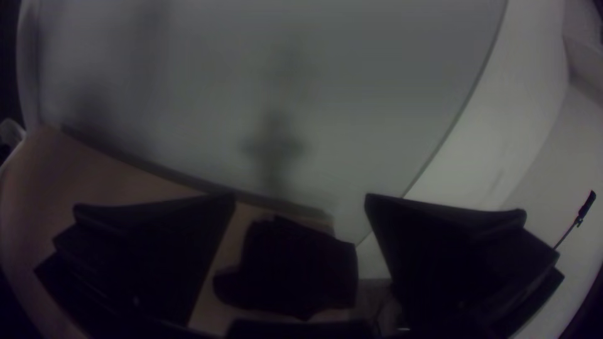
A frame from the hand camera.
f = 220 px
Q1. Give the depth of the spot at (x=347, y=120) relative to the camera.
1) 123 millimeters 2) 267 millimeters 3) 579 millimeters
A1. 3)

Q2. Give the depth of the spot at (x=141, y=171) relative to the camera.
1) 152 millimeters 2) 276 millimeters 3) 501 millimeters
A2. 3)

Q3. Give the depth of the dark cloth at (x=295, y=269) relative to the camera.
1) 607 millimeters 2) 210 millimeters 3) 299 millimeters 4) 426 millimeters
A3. 4)

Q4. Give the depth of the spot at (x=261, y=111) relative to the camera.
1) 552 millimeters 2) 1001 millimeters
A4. 1)

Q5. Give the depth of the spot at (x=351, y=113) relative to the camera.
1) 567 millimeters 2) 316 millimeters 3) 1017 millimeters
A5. 1)

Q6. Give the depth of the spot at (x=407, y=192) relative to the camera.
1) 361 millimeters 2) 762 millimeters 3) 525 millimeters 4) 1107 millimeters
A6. 2)

